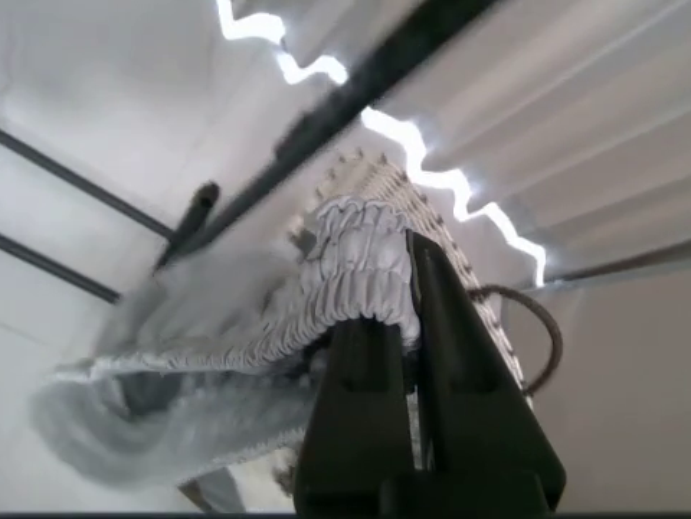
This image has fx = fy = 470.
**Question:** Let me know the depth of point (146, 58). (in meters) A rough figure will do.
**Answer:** Approximately 0.89 m.

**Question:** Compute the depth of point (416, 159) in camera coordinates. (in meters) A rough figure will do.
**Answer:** Approximately 1.26 m.

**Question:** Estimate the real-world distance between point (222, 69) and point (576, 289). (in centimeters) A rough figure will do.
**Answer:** Approximately 101 cm.

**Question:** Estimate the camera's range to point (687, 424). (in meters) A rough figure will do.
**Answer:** Approximately 0.89 m.

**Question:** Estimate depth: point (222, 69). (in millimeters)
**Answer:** Approximately 986 mm.

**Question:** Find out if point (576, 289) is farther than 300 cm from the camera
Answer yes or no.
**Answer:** No.

